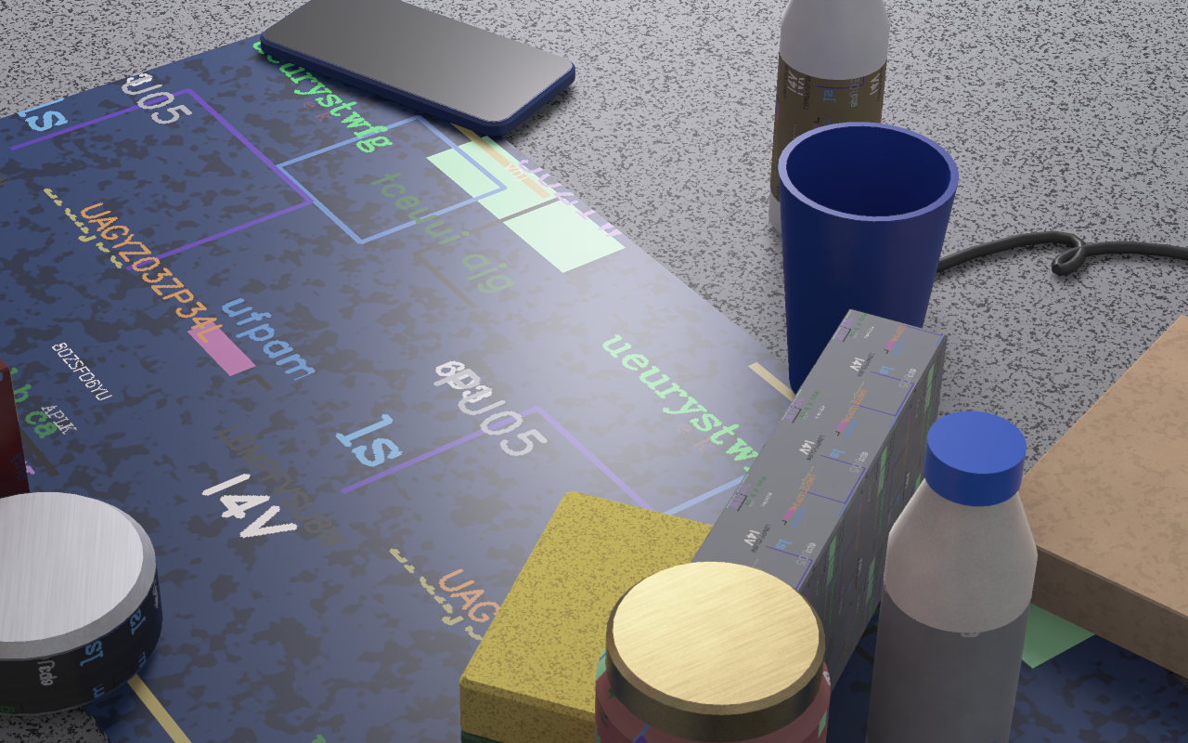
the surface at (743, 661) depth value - 72.3 centimetres.
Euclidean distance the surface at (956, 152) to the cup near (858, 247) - 23.6 centimetres.
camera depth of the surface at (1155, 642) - 89.6 centimetres.
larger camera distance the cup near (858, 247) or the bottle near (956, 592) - The cup.
